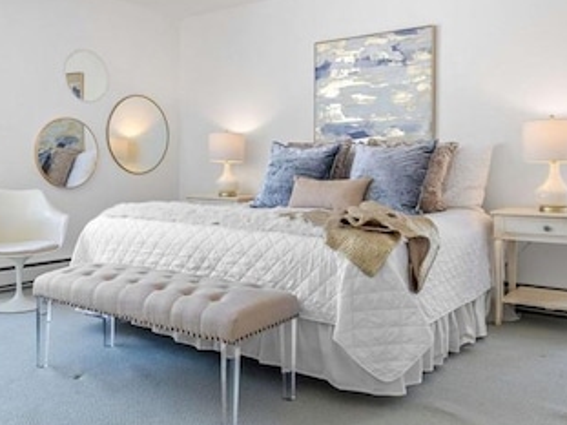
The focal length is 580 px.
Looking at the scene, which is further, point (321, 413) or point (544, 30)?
point (544, 30)

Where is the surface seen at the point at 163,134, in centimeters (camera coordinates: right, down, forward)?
(-126, -82, 589)

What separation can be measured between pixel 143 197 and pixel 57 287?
3.07 m

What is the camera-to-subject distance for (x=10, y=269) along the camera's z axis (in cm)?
460

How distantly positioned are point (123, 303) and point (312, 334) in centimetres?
86

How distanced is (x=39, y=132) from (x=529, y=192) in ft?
12.6

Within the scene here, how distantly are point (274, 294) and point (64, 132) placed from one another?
327cm

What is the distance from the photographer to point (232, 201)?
201 inches

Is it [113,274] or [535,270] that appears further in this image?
[535,270]

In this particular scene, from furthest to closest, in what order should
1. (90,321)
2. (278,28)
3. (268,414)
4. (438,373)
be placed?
1. (278,28)
2. (90,321)
3. (438,373)
4. (268,414)

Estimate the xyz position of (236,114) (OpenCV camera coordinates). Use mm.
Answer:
(-475, -981, 5616)

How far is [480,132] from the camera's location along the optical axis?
14.1ft

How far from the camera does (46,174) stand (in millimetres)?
4813

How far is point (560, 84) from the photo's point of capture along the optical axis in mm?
3964

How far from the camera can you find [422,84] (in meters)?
4.48

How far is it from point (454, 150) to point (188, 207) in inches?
77.3

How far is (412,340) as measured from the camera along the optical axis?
8.46 ft

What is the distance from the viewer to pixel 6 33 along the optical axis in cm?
443

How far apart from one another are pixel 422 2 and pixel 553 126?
1.55 meters

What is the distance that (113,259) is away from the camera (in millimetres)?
3361

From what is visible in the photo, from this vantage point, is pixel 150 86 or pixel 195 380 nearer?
pixel 195 380

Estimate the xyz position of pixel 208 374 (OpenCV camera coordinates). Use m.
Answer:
(-0.37, 0.78, 2.87)

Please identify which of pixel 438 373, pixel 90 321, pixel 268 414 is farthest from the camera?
pixel 90 321
